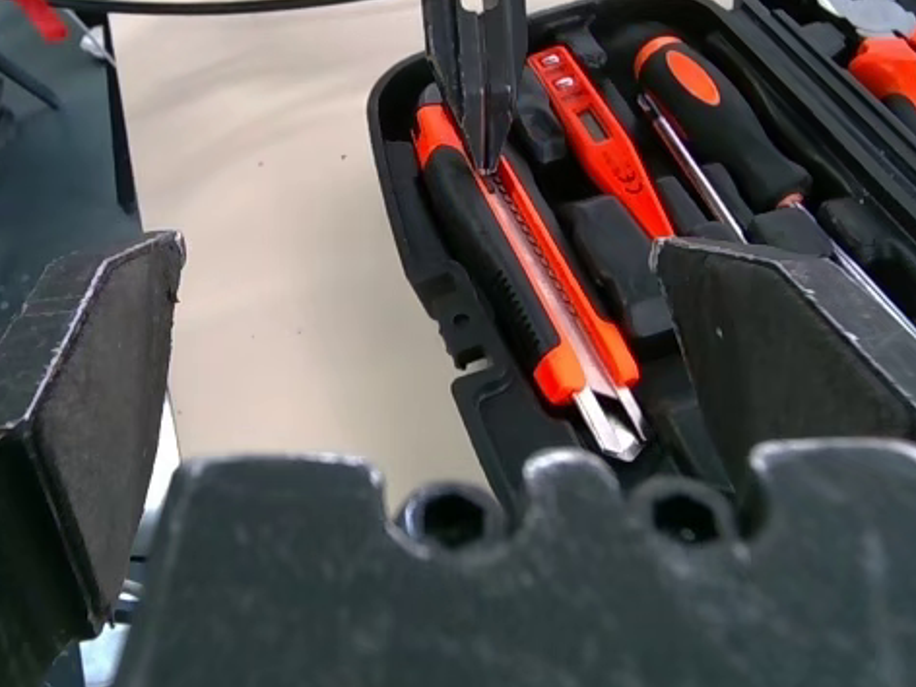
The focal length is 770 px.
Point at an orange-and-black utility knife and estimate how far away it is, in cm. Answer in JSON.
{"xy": [575, 354], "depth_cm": 21.2}
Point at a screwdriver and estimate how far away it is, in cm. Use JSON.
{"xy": [686, 84], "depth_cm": 26.3}
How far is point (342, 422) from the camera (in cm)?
23.6
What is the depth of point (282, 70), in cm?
35.1
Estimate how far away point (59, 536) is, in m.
0.062
